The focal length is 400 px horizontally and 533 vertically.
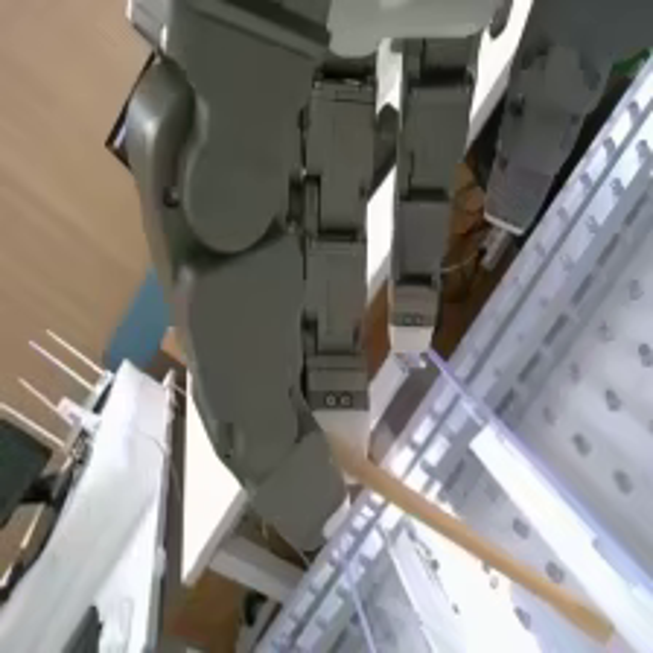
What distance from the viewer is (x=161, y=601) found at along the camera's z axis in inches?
29.04

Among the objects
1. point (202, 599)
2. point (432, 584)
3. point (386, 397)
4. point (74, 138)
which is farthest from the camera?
point (74, 138)

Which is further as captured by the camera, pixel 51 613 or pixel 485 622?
pixel 51 613

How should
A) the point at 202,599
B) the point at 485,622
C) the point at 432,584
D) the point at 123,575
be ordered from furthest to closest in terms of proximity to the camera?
1. the point at 202,599
2. the point at 123,575
3. the point at 432,584
4. the point at 485,622

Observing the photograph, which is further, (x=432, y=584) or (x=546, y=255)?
(x=546, y=255)

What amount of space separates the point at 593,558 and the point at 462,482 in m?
0.086

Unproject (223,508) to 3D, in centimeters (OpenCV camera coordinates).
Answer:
(-17.0, 21.9, 62.8)

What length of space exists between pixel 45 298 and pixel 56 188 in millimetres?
501

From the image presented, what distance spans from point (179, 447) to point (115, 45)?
1.870m

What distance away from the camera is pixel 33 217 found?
2.216m

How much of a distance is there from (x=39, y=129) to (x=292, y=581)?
2.343 meters

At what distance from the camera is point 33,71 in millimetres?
2054

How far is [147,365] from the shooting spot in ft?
6.947

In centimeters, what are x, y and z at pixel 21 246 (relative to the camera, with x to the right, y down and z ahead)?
(-174.5, -33.5, 223.7)

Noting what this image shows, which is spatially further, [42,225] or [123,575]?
[42,225]

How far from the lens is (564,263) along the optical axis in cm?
27.8

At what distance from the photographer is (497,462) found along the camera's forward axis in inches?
9.72

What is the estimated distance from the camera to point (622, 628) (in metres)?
0.170

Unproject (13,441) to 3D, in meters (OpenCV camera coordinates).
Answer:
(-0.623, 0.173, 0.777)

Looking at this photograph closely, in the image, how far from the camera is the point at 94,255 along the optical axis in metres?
2.351

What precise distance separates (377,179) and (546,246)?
44.3 centimetres

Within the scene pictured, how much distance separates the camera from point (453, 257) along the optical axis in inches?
62.20
